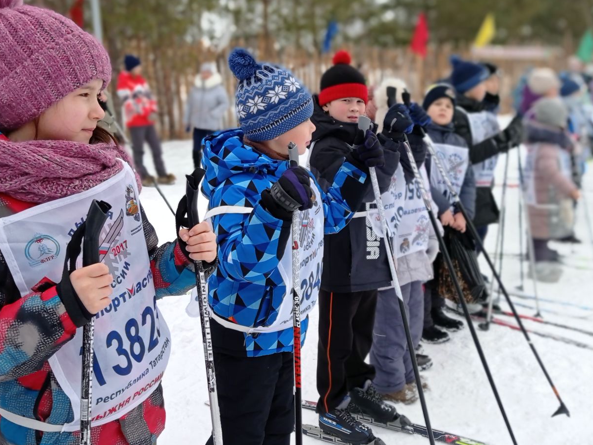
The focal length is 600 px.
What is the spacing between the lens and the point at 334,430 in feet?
10.9

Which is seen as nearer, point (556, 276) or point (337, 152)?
point (337, 152)

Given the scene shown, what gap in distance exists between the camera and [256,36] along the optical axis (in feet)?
50.1

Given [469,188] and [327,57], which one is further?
[327,57]

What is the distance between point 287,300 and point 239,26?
15142 millimetres

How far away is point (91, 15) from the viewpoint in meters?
10.7

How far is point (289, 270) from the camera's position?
2.32 m

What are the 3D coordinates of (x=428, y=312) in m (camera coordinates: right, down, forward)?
(1.06, 0.72, 4.77)

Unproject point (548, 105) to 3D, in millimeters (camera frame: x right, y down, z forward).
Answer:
(2627, -1215, 6143)

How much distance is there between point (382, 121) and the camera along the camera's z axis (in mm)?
3539

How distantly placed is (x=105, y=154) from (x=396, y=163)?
5.76 feet

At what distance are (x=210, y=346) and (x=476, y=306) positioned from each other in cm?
392

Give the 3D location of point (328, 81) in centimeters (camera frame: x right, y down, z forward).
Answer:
(17, -76, 325)

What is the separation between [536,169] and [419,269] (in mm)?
3252

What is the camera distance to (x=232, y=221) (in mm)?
2164

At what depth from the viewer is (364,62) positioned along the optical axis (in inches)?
611

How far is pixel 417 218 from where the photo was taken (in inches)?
146

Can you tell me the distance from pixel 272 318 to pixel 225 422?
43 centimetres

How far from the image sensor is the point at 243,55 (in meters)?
2.33

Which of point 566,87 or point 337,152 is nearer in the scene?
point 337,152

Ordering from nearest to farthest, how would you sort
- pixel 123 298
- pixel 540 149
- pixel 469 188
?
pixel 123 298, pixel 469 188, pixel 540 149

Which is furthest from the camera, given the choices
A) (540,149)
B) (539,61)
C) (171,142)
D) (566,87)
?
(539,61)

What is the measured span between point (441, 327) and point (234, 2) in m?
13.2
